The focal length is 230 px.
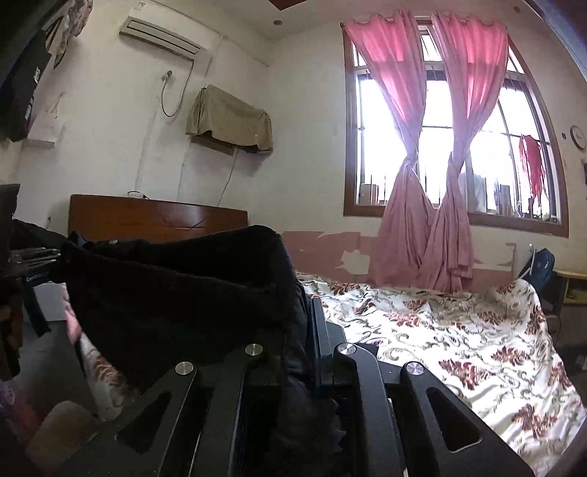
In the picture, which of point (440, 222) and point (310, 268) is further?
point (310, 268)

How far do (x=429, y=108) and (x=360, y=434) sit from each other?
1758 mm

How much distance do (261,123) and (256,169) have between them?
436 millimetres

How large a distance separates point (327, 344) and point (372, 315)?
2.293ft

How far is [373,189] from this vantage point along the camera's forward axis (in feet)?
4.849

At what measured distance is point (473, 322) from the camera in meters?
0.720

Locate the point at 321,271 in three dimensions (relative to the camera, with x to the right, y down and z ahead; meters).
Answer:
(0.186, 0.178, 1.648)

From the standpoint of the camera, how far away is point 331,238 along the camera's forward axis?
1.606 metres

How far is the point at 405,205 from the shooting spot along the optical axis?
125.6 cm

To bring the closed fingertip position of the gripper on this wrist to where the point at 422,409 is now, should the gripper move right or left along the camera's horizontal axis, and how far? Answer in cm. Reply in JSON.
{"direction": "right", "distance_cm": 3.6}

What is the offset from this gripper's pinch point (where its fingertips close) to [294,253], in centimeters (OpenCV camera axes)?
(-2.2, 1.2, 164.9)

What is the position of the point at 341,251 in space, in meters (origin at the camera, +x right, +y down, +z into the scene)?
(0.317, 0.025, 1.563)

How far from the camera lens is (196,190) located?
1.540m

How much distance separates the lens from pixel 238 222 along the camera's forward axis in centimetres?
184.9

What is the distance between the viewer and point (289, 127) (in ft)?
5.861

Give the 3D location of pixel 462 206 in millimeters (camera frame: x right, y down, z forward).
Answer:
(1002, -246, 1069)

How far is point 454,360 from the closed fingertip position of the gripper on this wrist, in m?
0.591

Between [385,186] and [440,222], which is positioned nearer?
[440,222]

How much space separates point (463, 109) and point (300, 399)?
1729 millimetres

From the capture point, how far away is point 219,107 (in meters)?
1.423

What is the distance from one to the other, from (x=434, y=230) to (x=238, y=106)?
1.766 meters

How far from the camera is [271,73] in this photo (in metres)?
1.909

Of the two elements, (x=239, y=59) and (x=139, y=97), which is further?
(x=239, y=59)

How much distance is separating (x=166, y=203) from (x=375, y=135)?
1535 mm

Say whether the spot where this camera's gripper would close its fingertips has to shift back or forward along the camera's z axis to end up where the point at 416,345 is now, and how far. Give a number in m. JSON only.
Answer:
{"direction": "forward", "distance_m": 0.353}
